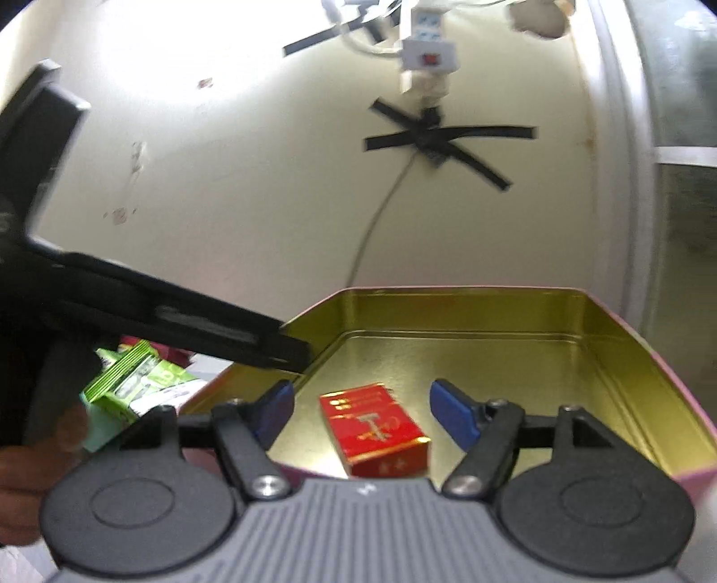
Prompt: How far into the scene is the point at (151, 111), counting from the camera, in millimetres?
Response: 376 mm.

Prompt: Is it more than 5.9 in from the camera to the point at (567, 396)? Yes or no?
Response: Yes.

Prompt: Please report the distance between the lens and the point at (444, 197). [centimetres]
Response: 41.8 cm.

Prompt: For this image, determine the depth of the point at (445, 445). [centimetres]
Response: 23.6 cm.

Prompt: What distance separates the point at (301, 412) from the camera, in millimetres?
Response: 291 mm.

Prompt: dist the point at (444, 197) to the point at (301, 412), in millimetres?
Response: 319 mm.

